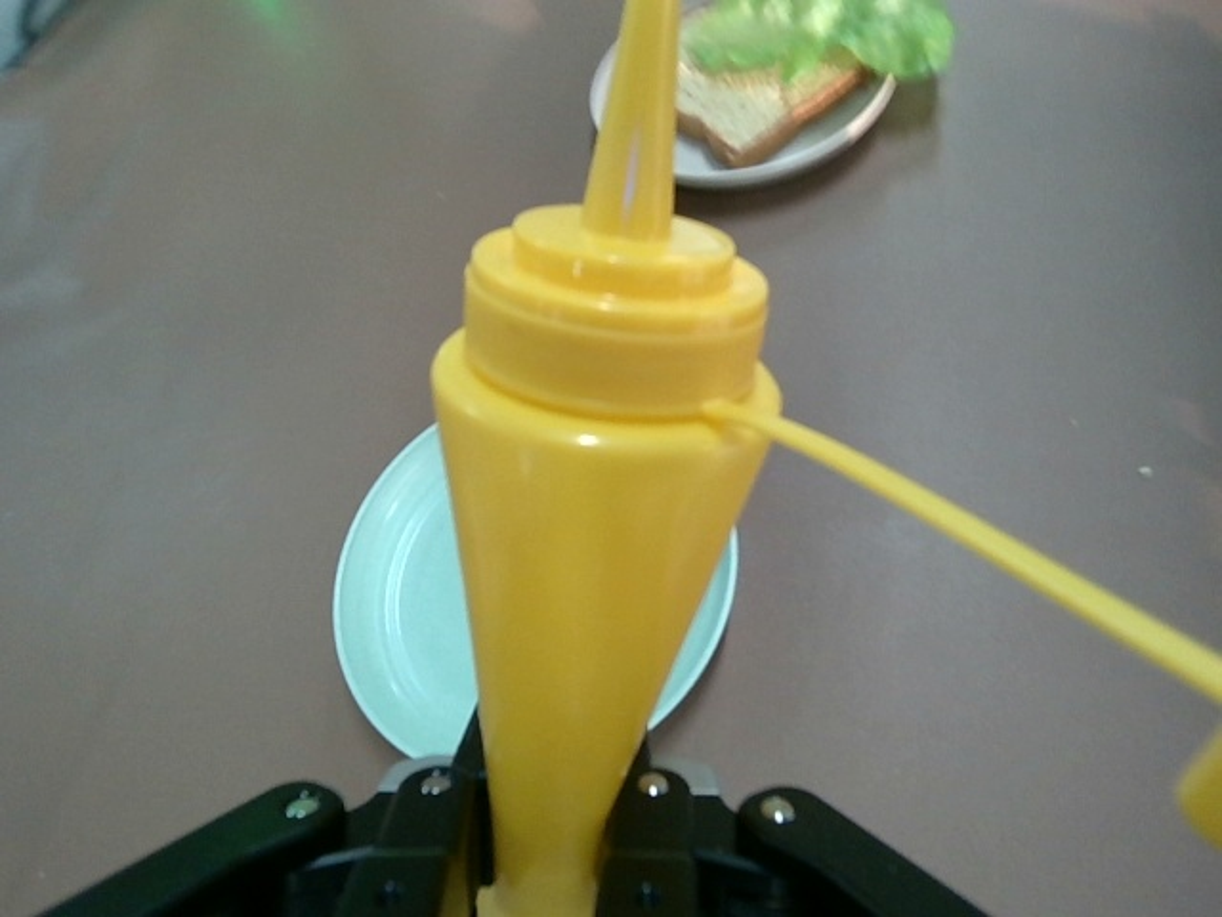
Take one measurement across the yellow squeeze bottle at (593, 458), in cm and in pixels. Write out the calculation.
Real span ≈ 4.2 cm
Endpoints: (448, 472), (765, 443)
Span in the image = √((765 − 448)² + (472 − 443)²) = 318 px
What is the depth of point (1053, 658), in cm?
30.1
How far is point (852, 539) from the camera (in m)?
0.344
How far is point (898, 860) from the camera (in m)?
0.098
